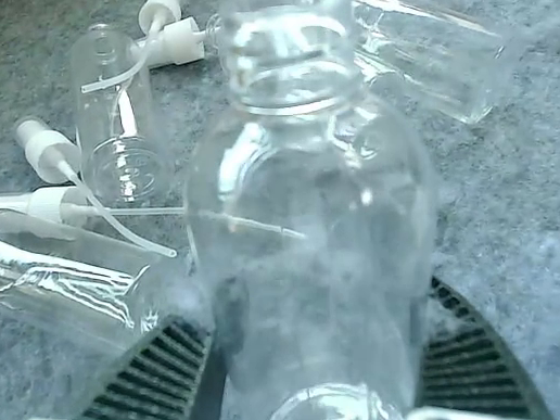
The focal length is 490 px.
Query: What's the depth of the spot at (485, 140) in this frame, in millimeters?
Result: I'd estimate 227mm.
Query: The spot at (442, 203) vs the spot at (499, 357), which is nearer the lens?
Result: The spot at (499, 357) is closer to the camera.
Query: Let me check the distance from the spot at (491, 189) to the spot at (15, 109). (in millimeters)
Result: It comes to 263mm.
